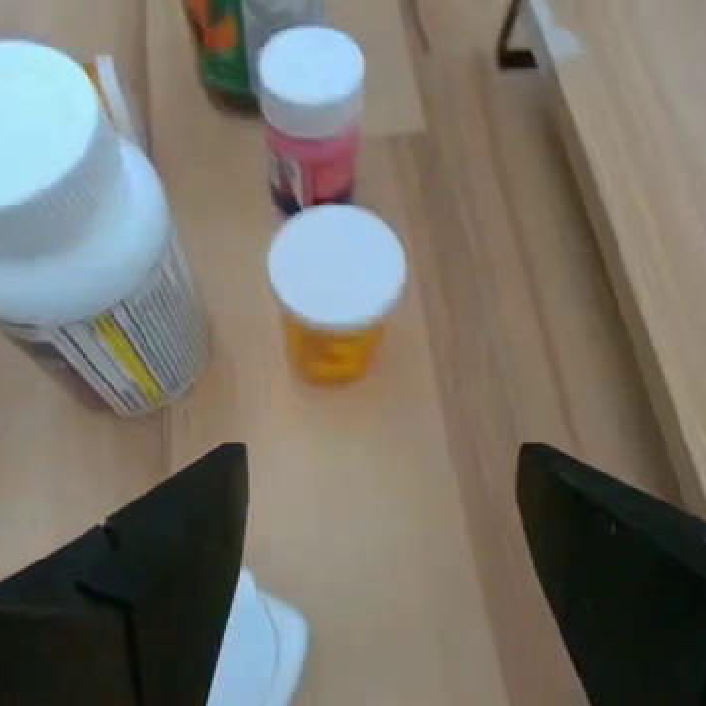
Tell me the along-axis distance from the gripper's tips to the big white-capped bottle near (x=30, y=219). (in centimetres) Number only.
5.2
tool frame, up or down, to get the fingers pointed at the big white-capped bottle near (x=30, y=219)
up
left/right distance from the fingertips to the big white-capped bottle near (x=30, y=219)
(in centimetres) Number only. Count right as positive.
-8.0
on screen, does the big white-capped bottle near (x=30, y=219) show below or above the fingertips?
above
